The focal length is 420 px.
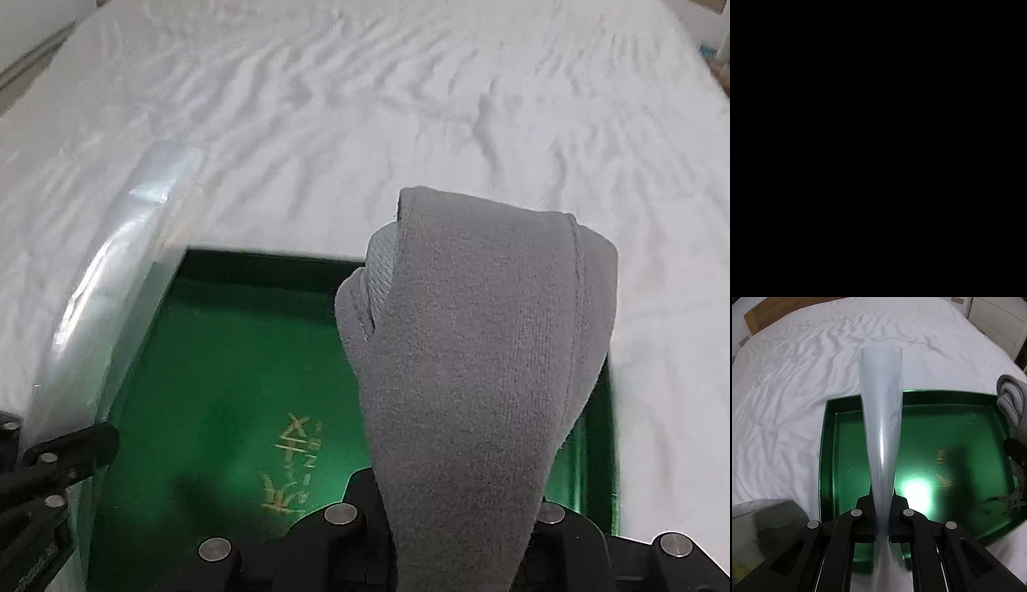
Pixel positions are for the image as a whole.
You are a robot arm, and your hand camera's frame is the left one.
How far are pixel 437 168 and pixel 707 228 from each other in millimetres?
232

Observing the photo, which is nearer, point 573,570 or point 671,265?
point 573,570

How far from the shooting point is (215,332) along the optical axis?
23.4cm

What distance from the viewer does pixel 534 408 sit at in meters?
0.063

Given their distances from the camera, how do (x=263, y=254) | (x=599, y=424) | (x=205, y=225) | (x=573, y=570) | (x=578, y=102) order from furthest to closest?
1. (x=578, y=102)
2. (x=205, y=225)
3. (x=263, y=254)
4. (x=599, y=424)
5. (x=573, y=570)

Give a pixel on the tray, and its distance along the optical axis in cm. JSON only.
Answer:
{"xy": [218, 379], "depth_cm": 21.6}

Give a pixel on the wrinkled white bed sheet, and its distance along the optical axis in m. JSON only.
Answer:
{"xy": [436, 102], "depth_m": 0.383}

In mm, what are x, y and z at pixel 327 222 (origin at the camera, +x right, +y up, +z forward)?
(-26, 48, 278)

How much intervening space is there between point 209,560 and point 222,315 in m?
0.187

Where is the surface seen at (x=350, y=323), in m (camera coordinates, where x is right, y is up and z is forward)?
(-0.003, -0.006, 0.084)

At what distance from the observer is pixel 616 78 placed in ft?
1.492

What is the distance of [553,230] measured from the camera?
7.5cm

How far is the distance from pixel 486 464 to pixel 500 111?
0.388m

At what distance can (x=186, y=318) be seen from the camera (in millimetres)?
242

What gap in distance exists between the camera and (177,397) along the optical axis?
21.1cm

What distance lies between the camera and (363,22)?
576 mm

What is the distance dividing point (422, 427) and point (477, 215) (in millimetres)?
41

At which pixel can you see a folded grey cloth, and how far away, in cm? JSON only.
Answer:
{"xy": [475, 353], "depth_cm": 6.8}

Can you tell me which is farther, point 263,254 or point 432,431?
point 263,254

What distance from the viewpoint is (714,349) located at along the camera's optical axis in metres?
0.194
